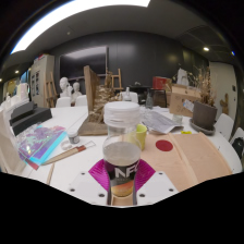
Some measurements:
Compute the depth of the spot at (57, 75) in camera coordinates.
approximately 2174 mm
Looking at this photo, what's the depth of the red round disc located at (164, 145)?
approximately 415 mm
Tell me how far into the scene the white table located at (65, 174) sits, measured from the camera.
approximately 248 mm
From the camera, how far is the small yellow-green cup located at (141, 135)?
approximately 354 mm
